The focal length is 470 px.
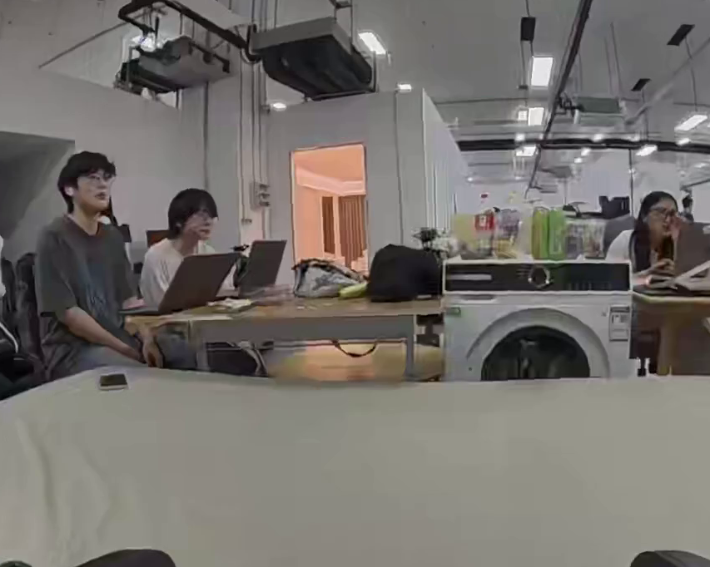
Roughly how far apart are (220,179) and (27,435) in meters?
6.053

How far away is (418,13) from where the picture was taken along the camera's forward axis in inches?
262.53

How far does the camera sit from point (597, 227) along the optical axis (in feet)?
4.563

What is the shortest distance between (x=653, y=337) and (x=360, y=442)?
1093 mm

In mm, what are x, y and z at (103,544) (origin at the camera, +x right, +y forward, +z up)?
(-314, 465, -304)

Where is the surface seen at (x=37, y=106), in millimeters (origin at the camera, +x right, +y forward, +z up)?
(-3408, 4176, 1959)

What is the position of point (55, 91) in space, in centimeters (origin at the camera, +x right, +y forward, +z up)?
(-333.8, 438.5, 219.2)

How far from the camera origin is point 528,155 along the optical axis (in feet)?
24.839

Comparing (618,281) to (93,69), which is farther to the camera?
(93,69)

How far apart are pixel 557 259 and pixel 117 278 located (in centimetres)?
163.5

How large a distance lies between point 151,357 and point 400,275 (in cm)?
97.1

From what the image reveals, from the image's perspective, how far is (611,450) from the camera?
65.4cm

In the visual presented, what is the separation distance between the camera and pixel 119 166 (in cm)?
527.2

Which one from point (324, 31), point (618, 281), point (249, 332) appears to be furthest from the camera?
point (324, 31)

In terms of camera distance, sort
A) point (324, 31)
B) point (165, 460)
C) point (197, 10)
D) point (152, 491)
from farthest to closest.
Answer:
point (324, 31) > point (197, 10) > point (165, 460) > point (152, 491)

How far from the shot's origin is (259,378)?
1263 millimetres

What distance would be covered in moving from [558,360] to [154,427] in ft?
3.847

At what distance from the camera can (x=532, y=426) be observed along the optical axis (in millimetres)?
800

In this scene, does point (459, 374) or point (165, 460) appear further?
point (459, 374)

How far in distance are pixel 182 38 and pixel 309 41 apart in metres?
1.591

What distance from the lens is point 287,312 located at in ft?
4.505

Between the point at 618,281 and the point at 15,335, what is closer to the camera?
the point at 618,281

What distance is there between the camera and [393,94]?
20.984 ft
